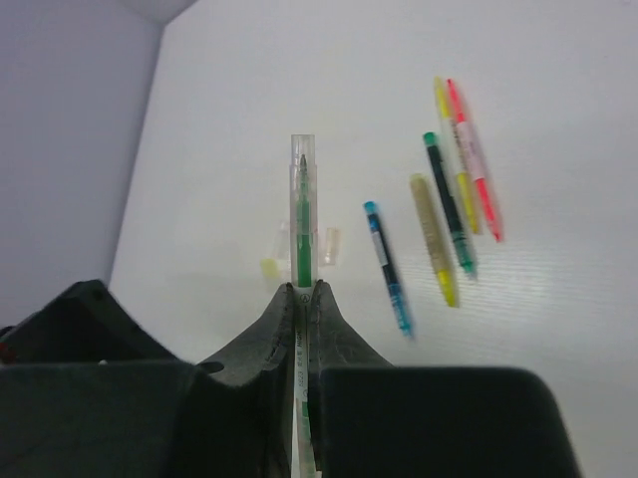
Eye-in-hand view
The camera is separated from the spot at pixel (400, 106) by 33.4 centimeters.
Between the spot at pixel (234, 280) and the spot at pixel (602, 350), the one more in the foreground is the spot at pixel (602, 350).
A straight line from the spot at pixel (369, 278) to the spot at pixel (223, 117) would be 34.8 centimeters long.
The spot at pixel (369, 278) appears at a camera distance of 32.2 centimeters.
